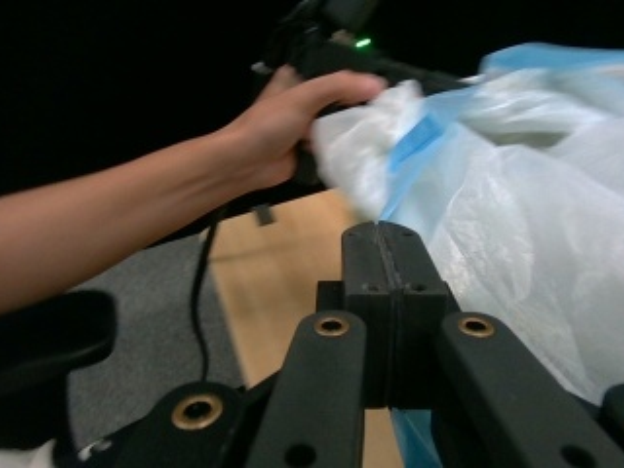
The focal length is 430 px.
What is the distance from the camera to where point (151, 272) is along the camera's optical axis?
1.524 m

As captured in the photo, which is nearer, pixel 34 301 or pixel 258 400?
pixel 258 400

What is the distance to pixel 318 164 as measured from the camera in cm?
33.1

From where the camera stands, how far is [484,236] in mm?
147

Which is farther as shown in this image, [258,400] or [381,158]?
[381,158]

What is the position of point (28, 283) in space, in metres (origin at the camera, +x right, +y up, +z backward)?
(-0.207, -0.036, -0.324)

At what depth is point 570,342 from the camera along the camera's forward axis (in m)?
0.113

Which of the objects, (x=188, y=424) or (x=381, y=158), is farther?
(x=381, y=158)

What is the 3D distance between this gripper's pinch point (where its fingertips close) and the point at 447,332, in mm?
43

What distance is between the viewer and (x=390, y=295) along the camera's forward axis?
0.269ft

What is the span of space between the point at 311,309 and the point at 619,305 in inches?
11.62

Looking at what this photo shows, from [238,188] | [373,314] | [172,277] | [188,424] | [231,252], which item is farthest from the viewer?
[172,277]

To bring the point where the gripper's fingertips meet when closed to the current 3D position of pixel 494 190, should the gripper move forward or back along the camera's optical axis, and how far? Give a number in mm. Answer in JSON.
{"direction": "forward", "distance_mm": 46}

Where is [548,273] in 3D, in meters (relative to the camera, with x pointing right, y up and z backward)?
(0.074, -0.012, -0.127)

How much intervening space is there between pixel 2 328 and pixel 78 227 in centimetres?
15.1

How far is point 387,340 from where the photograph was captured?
0.083 m

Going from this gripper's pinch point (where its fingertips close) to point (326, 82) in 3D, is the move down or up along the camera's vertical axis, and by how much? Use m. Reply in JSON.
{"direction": "up", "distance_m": 0.108}

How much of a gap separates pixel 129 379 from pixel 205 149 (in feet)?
3.462

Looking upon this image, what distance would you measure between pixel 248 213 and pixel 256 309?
0.176 meters

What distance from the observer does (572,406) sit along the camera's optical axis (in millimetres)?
52

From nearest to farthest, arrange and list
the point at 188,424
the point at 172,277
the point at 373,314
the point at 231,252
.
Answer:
1. the point at 188,424
2. the point at 373,314
3. the point at 231,252
4. the point at 172,277

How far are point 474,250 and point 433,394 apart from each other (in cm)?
7.6

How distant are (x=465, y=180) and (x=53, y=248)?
29.0cm

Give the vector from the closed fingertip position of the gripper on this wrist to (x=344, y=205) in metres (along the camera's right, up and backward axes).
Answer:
(0.025, 0.042, -0.414)

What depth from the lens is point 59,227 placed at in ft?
1.027

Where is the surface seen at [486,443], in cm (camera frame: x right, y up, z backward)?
(2.3, -2.8, -5.4)

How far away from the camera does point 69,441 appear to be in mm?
413
